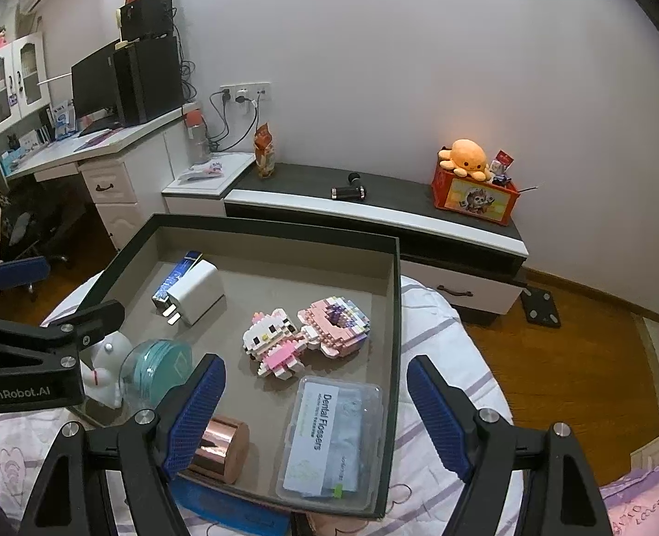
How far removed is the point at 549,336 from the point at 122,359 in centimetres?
157.7

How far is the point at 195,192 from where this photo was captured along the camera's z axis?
0.99 meters

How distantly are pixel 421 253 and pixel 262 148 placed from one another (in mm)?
731

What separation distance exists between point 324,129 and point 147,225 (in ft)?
3.35

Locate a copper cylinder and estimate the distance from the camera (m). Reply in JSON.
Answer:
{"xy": [222, 447], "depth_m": 0.134}

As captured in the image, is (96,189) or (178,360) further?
(96,189)

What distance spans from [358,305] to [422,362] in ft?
0.57

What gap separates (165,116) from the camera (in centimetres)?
90.9

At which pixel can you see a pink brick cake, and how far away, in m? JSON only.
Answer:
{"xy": [336, 324], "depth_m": 0.229}

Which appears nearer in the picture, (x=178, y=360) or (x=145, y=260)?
(x=178, y=360)

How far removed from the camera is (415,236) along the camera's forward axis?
96.8 centimetres

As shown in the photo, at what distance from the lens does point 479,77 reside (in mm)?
817

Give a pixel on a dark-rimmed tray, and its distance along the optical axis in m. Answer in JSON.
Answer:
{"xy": [396, 361], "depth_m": 0.180}

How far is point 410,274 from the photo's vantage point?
1.05 metres

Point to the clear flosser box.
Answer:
(333,436)

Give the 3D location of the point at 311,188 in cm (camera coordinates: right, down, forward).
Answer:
(-6.6, -30.5, 107.1)

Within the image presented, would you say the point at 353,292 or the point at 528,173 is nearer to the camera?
the point at 353,292

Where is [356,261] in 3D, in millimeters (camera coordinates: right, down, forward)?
(27, -6, 285)

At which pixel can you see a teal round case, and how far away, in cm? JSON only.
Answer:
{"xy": [158, 370], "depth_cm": 16.4}

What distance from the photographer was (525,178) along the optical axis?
1.04 metres

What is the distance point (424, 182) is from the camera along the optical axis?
1191 millimetres

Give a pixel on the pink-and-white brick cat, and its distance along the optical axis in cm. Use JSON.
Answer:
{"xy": [273, 340], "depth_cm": 20.9}

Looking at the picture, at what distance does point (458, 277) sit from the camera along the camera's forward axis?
1.01 m
